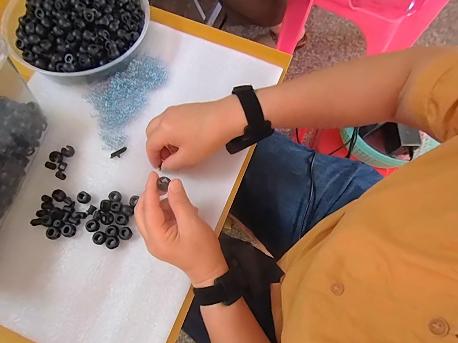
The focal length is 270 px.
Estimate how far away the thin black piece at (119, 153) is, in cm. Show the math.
Opposite edges: (110, 157), (126, 148)
Physical span: about 2.9 cm
Span in the image = sqrt((126 - 110)^2 + (157 - 148)^2) = 18 px
Distance from the camera = focal length * physical span / span in the image = 270 * 2.9 / 18 = 43.5 cm
